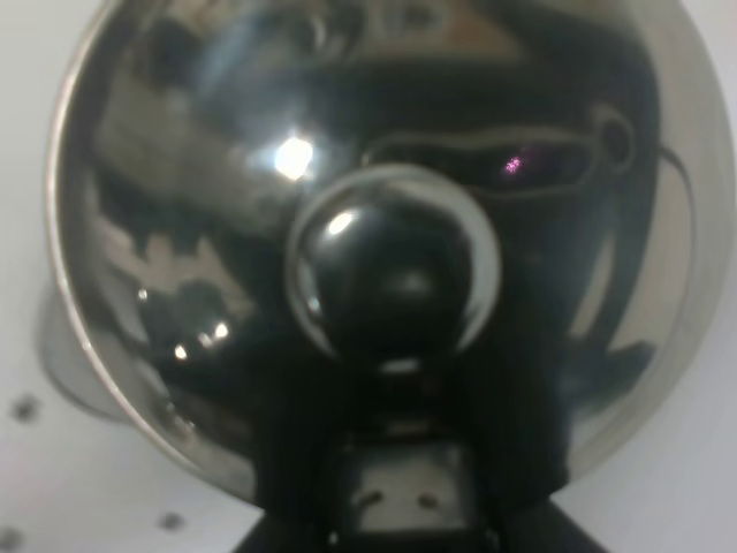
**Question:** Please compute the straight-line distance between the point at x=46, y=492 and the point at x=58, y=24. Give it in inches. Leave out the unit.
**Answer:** 7.5

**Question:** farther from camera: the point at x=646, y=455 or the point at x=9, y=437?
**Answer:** point at x=646, y=455

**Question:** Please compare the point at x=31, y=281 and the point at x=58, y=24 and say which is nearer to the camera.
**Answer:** point at x=58, y=24

